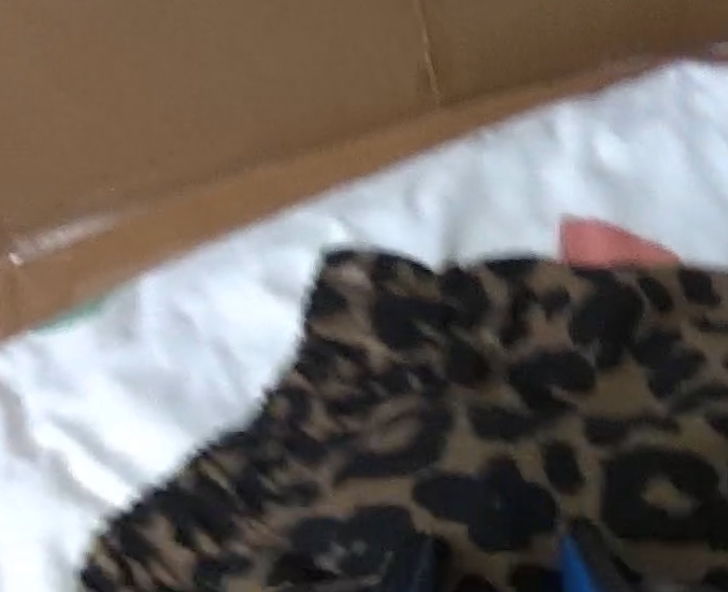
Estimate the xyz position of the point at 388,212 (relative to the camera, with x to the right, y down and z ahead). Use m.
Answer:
(0.008, -0.029, 0.280)

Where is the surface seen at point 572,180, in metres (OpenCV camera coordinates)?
(0.073, -0.042, 0.274)

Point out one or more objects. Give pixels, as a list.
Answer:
- leopard-print garment (718, 456)

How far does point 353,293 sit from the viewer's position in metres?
0.208

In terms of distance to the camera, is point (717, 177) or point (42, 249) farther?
point (42, 249)

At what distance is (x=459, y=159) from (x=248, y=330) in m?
0.099

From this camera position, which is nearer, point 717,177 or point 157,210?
point 717,177

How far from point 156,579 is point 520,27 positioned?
0.280 m

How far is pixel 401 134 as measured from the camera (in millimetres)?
338

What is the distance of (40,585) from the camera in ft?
0.715

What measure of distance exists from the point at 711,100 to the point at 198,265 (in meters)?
0.205

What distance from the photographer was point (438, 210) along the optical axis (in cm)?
27.6

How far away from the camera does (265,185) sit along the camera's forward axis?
33.2 cm

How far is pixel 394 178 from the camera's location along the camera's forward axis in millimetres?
292

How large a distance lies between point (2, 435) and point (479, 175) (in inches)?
7.57

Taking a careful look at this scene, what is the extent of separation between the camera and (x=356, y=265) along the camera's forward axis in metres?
0.212

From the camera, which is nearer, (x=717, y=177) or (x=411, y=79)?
(x=717, y=177)

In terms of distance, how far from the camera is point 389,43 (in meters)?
0.345
